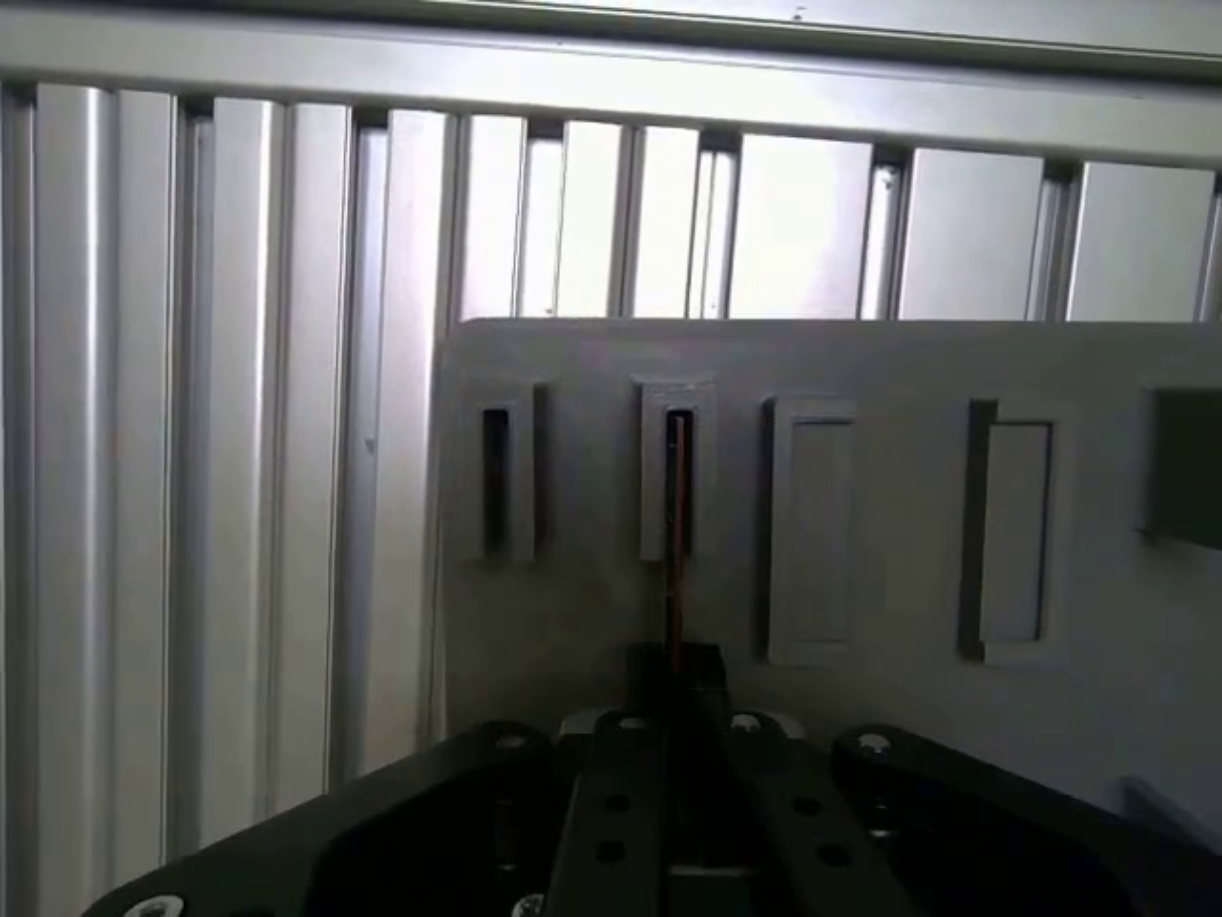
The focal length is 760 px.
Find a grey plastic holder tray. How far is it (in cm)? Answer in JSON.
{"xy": [923, 554], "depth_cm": 16.9}
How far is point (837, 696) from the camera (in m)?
0.172
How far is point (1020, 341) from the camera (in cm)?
16.6
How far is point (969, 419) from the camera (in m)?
0.165
